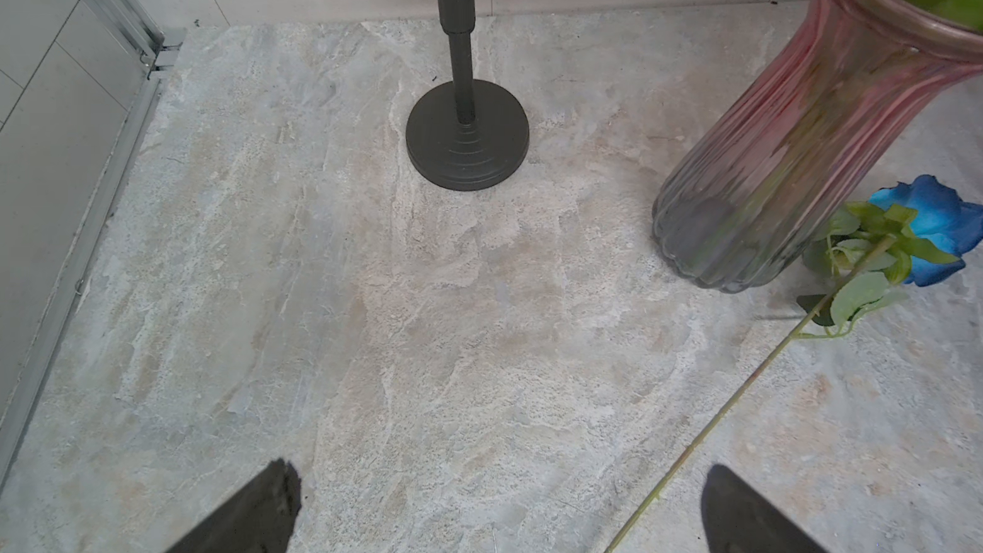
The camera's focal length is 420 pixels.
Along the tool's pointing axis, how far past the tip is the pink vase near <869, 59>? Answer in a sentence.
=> To be level with the pink vase near <869, 59>, the gripper must still advance 12.0 cm.
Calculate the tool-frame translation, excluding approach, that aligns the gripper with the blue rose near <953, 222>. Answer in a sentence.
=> Move the gripper 31.3 cm to the right and 3.5 cm down.
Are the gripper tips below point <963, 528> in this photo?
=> No.
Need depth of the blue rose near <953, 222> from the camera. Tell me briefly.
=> The blue rose near <953, 222> sits 29.1 cm from the camera.
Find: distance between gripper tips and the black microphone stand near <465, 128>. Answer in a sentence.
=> The black microphone stand near <465, 128> lies roughly 31.8 cm from the fingertips.
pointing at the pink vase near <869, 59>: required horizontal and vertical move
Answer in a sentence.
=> Depth aside, aligning with the pink vase near <869, 59> needs a move of 14.9 cm to the right and 7.1 cm up.
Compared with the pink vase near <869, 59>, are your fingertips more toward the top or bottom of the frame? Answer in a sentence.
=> The fingertips are nearer the bottom of the frame than the pink vase near <869, 59>.
